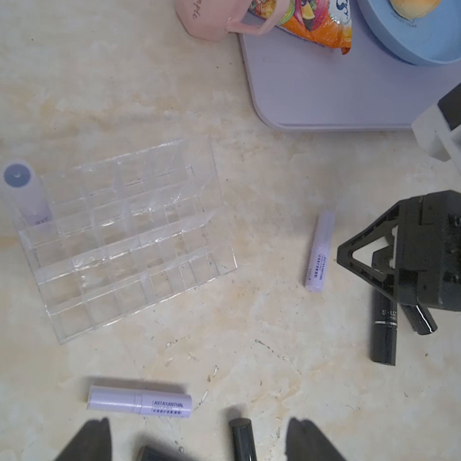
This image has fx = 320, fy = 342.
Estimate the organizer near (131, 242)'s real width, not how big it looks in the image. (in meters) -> 0.124 meters
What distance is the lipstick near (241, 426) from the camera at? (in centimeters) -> 26.3 centimeters
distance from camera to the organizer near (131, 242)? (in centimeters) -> 27.8 centimeters
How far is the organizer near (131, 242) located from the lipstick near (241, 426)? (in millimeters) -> 167 millimeters
